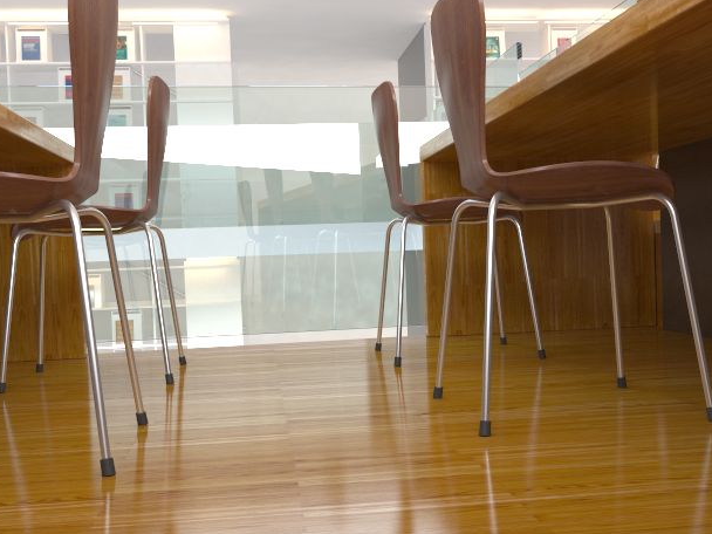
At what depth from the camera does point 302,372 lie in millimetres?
2441

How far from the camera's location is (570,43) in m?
4.19

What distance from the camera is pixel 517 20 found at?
9.11m

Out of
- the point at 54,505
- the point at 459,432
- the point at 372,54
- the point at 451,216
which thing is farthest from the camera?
the point at 372,54

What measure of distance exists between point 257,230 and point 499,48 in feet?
21.4

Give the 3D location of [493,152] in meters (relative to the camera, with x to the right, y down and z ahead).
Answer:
(0.41, -0.34, 3.07)

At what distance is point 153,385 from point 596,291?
160 centimetres

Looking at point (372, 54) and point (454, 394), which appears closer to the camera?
point (454, 394)

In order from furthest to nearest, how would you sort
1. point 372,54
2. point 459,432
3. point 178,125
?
point 372,54
point 178,125
point 459,432

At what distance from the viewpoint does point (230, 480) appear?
1304mm

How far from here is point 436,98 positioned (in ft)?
11.0

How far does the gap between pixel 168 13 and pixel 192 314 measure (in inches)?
245

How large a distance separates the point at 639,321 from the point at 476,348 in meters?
0.77

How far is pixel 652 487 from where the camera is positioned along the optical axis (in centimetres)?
116

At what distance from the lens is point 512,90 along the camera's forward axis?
2.10 meters

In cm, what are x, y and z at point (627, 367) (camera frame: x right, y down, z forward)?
(61, 22, 229)

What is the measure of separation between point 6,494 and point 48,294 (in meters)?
1.80

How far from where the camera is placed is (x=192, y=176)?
321 centimetres

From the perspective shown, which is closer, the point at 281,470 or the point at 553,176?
the point at 281,470

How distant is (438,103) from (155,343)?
6.12m

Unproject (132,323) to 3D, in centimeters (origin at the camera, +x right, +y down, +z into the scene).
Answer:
(-67, 17, 318)

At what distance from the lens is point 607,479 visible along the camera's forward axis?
47.6 inches

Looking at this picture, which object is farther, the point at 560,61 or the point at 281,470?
the point at 560,61
